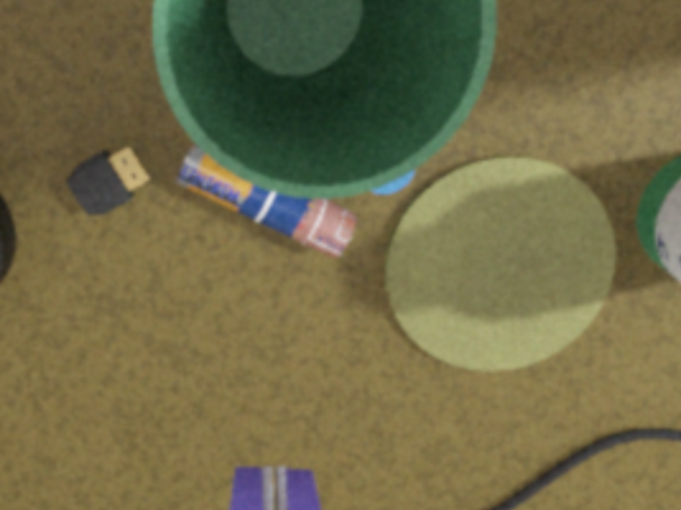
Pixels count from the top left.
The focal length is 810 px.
Input: At what distance from the camera does the cup at (325, 24) appear?
Output: ~279mm
Input: the depth at the spot at pixel (442, 16)?
Output: ~203mm
Input: From where this photo was taken, how far away is the plug at (108, 179)?
Output: ~284mm
Input: Depth check: which is nearer the camera, the spot at pixel (131, 475) or the battery at (274, 210)?
Output: The battery at (274, 210)
Input: Tell me the distance from the viewpoint to the coaster at (501, 263).
Output: ~318mm
Input: camera to the spot at pixel (541, 291) distance pls
Output: ~324mm
Input: Please estimate how far the coaster at (501, 263) lies from the plug at (108, 179).
Output: ~151mm
Input: How distant is the battery at (274, 210) from the spot at pixel (131, 475)?
Output: ~137mm
